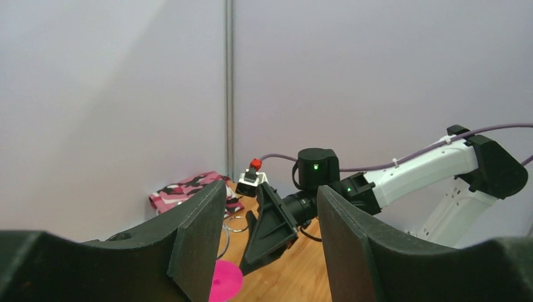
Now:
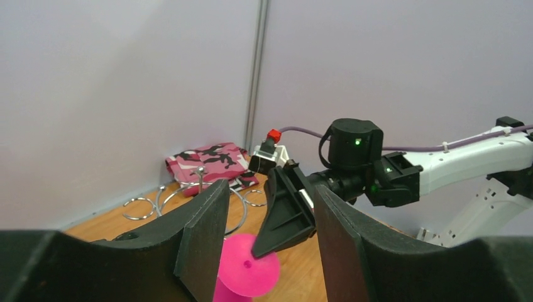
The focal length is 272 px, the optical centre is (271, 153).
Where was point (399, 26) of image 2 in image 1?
[354, 49]
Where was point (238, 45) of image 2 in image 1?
[210, 79]
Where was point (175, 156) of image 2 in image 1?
[158, 192]
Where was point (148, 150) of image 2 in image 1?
[131, 189]
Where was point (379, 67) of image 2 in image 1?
[342, 87]
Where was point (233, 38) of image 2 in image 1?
[204, 74]
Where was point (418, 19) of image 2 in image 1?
[369, 41]
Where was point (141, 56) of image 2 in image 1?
[116, 101]
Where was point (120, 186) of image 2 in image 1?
[105, 228]
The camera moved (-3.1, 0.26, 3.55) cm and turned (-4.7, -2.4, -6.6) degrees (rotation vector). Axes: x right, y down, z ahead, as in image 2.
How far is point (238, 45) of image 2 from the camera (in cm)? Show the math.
In image 1: (210, 79)
Lens distortion: small
With the camera's turn undone = (210, 79) rotated by (4.7, 2.4, 6.6) degrees = (231, 49)
Shift in x = 231 - 238 = -7 px, too small to triangulate
Depth by eye ~ 94.4 cm
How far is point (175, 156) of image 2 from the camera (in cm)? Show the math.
In image 1: (158, 192)
Lens distortion: small
With the camera's turn undone = (158, 192) rotated by (4.7, 2.4, 6.6) degrees = (169, 157)
Shift in x = 169 - 175 = -6 px, too small to triangulate
Depth by eye ~ 87.4 cm
